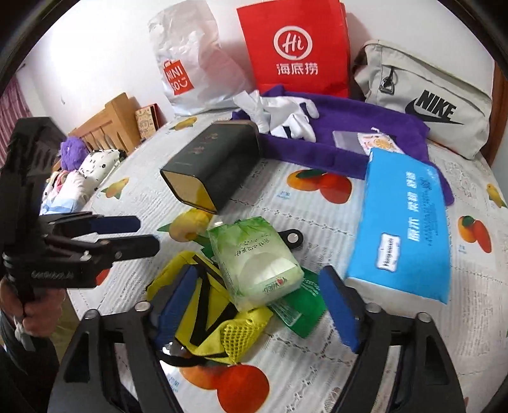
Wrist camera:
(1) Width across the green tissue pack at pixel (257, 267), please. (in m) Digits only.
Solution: 0.05
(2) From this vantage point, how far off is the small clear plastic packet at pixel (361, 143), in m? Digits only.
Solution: 0.26
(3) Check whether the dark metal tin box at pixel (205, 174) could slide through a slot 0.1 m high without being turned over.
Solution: yes
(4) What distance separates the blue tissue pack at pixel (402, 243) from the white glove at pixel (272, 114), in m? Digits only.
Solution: 0.26
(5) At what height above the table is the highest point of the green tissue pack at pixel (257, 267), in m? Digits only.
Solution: 0.05
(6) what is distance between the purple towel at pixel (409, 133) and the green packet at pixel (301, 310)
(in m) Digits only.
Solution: 0.33
